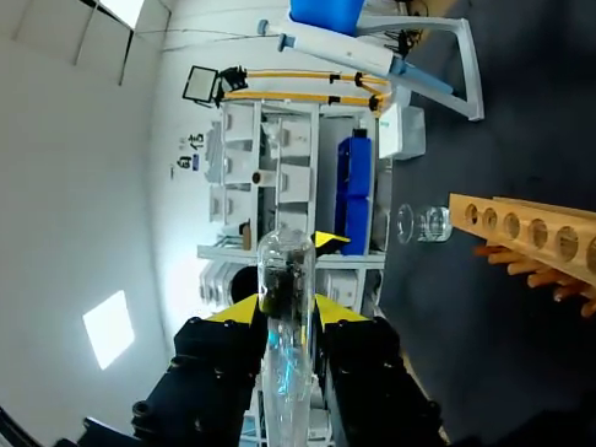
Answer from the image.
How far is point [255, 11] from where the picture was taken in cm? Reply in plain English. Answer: The z-distance from the camera to point [255, 11] is 202 centimeters.
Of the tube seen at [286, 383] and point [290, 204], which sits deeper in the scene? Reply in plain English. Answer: Of the tube seen at [286, 383] and point [290, 204], the one sitting further away is point [290, 204].
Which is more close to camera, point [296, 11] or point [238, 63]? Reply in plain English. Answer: Between point [296, 11] and point [238, 63], the lens is nearest to point [296, 11].
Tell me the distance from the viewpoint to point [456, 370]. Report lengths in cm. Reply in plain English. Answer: The z-distance from the camera to point [456, 370] is 29 centimeters.
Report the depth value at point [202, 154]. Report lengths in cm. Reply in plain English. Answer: Point [202, 154] is at a depth of 231 centimeters.
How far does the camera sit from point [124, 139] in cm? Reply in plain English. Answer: The depth of point [124, 139] is 188 centimeters.
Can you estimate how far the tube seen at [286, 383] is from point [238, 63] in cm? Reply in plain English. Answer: From point [238, 63] to the tube seen at [286, 383] it is 265 centimeters.
